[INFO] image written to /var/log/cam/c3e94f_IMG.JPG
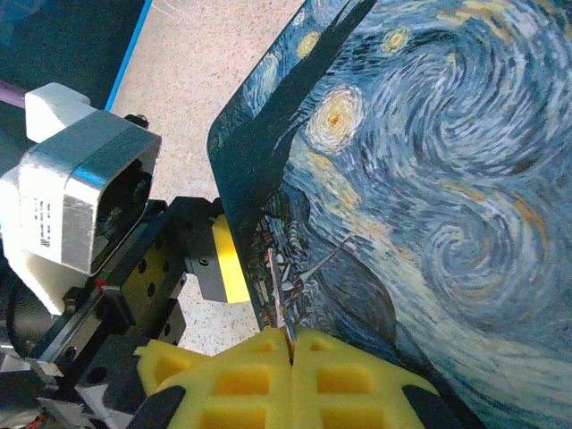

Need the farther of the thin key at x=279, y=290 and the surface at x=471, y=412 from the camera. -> The thin key at x=279, y=290.
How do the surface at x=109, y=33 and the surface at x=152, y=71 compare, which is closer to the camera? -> The surface at x=152, y=71.
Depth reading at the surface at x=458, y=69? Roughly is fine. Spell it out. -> Nine centimetres.
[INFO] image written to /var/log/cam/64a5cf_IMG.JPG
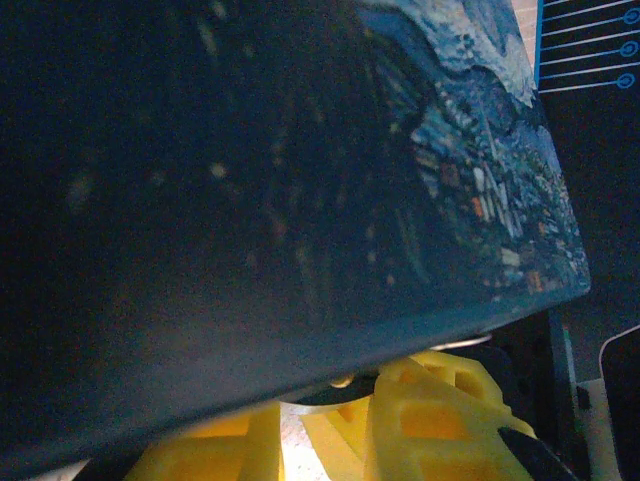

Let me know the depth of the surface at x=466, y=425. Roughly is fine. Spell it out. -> Six centimetres.
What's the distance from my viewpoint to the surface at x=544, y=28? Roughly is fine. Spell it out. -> Fifty-two centimetres.
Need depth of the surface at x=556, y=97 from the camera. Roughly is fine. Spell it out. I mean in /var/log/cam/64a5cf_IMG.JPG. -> Fifty-three centimetres.
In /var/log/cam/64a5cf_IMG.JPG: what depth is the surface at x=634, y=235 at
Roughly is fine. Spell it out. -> Fifty centimetres.
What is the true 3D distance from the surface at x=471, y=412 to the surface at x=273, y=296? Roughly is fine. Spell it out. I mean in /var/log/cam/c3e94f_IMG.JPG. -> Seven centimetres.
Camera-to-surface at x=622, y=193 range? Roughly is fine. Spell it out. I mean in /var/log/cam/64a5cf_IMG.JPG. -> Fifty centimetres.
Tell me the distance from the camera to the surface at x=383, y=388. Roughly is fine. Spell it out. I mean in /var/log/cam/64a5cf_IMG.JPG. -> Seven centimetres.
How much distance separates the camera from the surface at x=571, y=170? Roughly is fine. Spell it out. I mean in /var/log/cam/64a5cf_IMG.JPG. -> Fifty-three centimetres.
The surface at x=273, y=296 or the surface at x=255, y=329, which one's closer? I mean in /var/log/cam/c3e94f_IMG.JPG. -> The surface at x=273, y=296.
